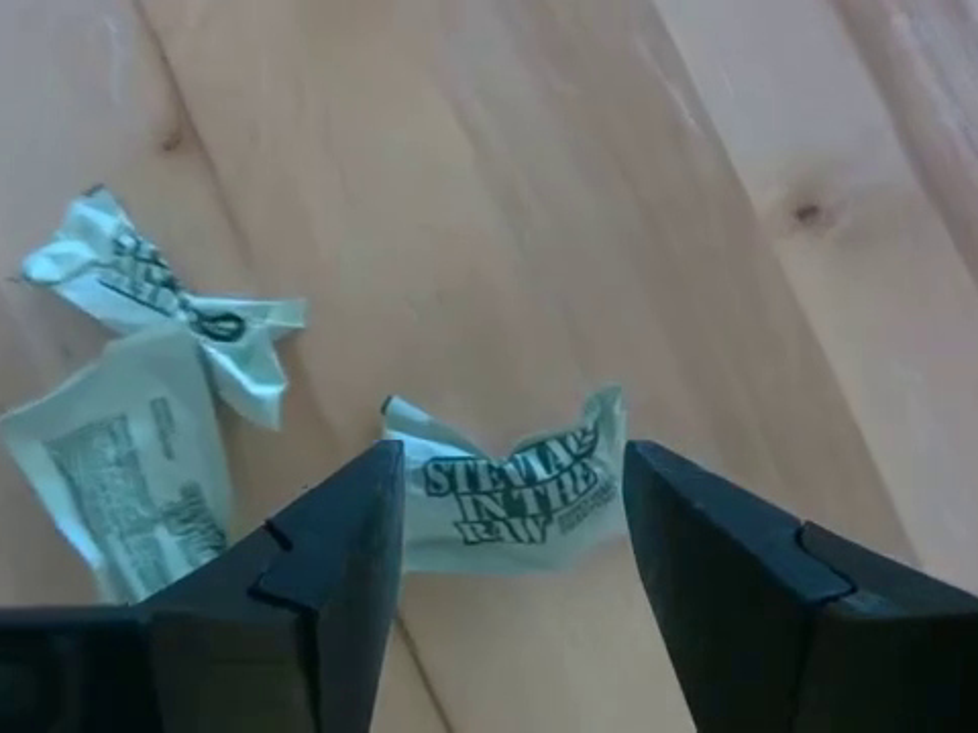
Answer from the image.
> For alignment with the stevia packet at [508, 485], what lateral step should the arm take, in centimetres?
0.4 cm left.
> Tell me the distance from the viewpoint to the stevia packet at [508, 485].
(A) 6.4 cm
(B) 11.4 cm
B
